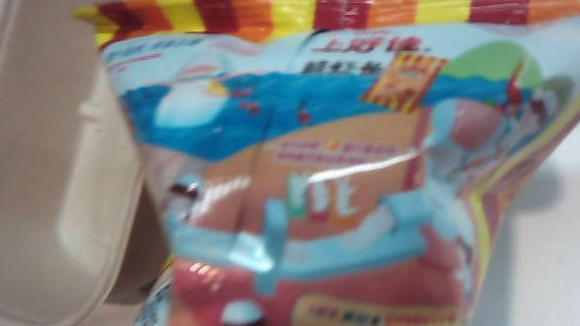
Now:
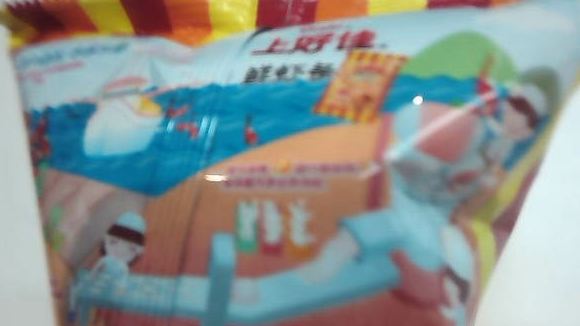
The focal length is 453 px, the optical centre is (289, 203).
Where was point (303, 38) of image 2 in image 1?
moved
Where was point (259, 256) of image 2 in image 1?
moved
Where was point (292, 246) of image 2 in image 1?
moved
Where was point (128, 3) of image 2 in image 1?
moved
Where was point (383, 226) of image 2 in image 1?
moved
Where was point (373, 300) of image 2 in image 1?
moved
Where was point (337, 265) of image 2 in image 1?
moved
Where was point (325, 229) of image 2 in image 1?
moved
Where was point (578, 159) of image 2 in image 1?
out of view
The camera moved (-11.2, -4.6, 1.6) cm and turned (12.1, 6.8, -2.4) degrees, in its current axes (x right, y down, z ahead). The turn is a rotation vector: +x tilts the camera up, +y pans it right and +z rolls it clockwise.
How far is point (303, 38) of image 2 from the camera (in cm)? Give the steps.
Same point in image 1: it moved, so can't triangulate
Estimated depth ≈ 8.1 cm
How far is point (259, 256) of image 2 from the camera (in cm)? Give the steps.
Same point in image 1: it moved, so can't triangulate
Estimated depth ≈ 6.3 cm
